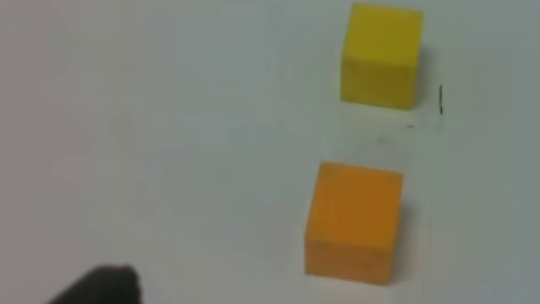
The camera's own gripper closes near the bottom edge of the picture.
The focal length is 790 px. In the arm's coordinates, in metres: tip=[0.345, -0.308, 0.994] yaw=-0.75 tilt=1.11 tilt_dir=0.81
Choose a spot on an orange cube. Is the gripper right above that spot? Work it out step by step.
Orange cube: at (354, 222)
Going straight down, the gripper lands: below the picture
Gap right in the picture: about -0.005 m
Gap up in the picture: about 0.139 m
Picture right, in the arm's axes = (cos(yaw), sin(yaw)) = (cos(-0.75), sin(-0.75)) = (0.732, -0.682)
Picture up, in the arm's axes = (-sin(yaw), cos(yaw)) = (0.682, 0.732)
Move = gap right * picture right + gap up * picture up = -0.005 * (0.732, -0.682) + 0.139 * (0.682, 0.732) = (0.091, 0.105) m
Target = tip + move = (0.345, -0.308) + (0.091, 0.105) = (0.436, -0.203) m
Length of the move = sqrt(0.091^2 + 0.105^2) = 0.139 m
Lined up (within 0.02 m)? 0.139 >= 0.02, so no
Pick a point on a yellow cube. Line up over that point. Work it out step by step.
Yellow cube: at (382, 55)
Going straight down, the gripper lands: below the picture
Gap right in the picture: about 0.008 m
Gap up in the picture: about 0.237 m
Picture right, in the arm's axes = (cos(yaw), sin(yaw)) = (cos(-0.75), sin(-0.75)) = (0.732, -0.682)
Picture up, in the arm's axes = (-sin(yaw), cos(yaw)) = (0.682, 0.732)
Move = gap right * picture right + gap up * picture up = 0.008 * (0.732, -0.682) + 0.237 * (0.682, 0.732) = (0.167, 0.168) m
Target = tip + move = (0.345, -0.308) + (0.167, 0.168) = (0.512, -0.140) m
Length of the move = sqrt(0.167^2 + 0.168^2) = 0.237 m
Lined up to begin with (within 0.02 m)? 0.237 >= 0.02, so no
